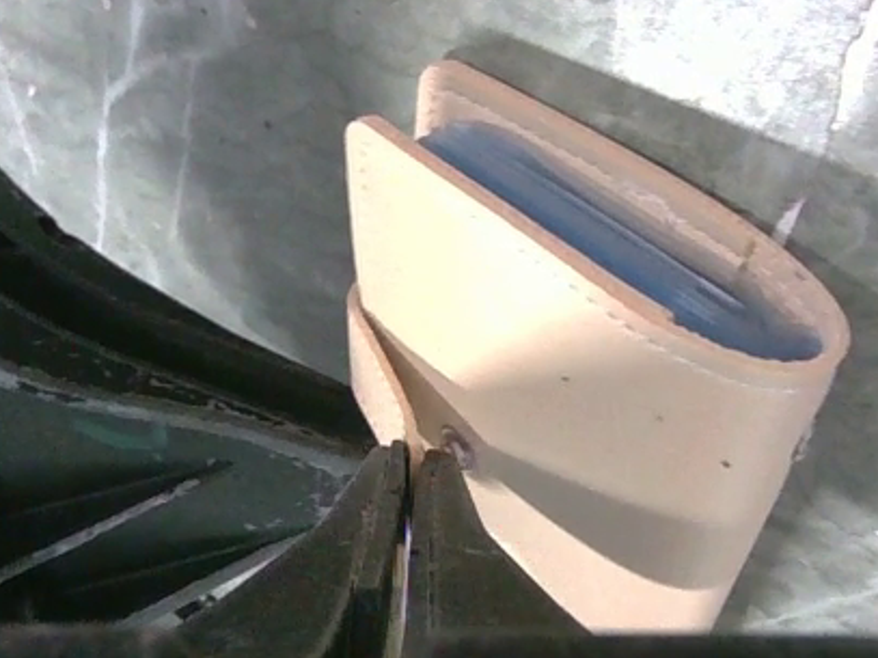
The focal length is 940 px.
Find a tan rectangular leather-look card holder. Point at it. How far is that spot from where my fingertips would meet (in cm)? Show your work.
Where the fingertips would meet: pixel (414, 465), depth ≈ 14.9 cm
Tan rectangular leather-look card holder: pixel (620, 426), depth ≈ 12.2 cm
Forward = object depth − fingertip depth = 12.2 − 14.9 = -2.7 cm
Right of the fingertips ≈ 2.8 cm
Down from the fingertips ≈ -0.8 cm
Distance = √(forward² + right² + down²) = √((-2.7)² + 2.8² + (-0.8)²) = 4.0 cm
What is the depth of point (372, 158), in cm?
13.4
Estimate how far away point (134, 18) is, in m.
0.20
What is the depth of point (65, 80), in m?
0.24
